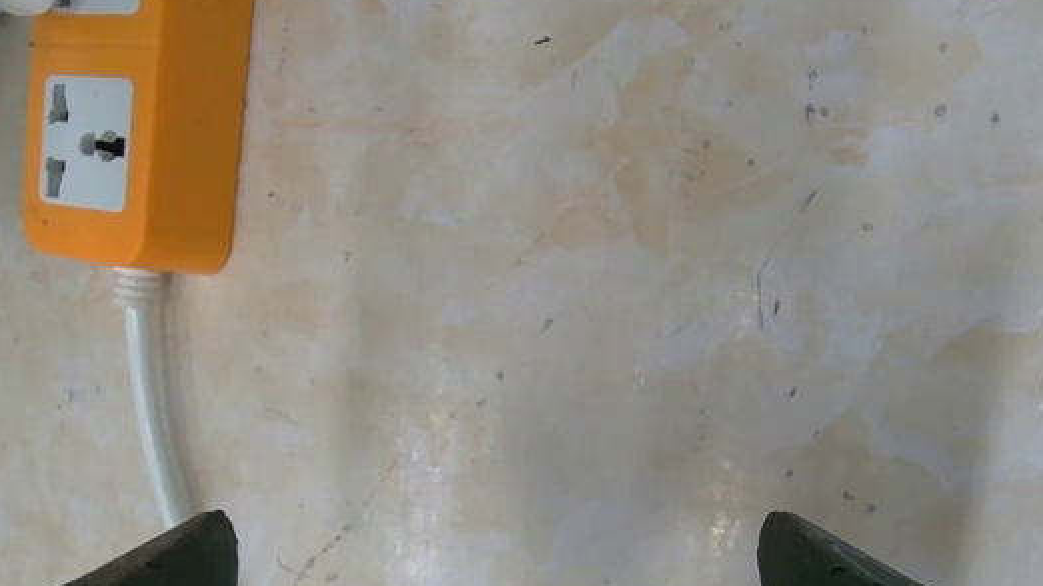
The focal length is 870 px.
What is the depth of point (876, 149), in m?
0.177
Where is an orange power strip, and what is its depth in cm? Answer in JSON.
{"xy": [142, 41], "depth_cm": 21.4}
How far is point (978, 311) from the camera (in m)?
0.172
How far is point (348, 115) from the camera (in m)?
0.228
